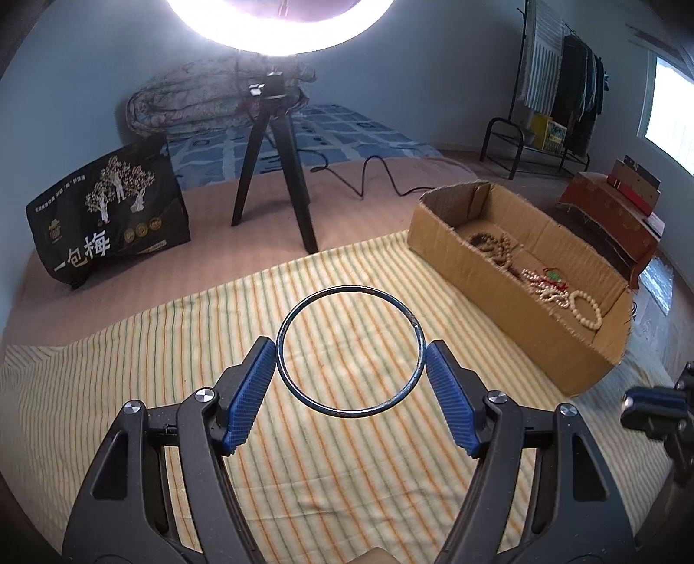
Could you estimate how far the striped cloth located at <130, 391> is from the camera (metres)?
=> 0.154 m or so.
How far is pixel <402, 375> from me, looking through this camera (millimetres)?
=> It's roughly 192 mm from the lens.
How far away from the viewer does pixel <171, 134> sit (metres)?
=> 0.745 m.
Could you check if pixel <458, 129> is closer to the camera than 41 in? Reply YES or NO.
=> NO.
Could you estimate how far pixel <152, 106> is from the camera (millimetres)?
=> About 630 mm from the camera.
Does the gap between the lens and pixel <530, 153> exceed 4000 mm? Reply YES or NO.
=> NO.
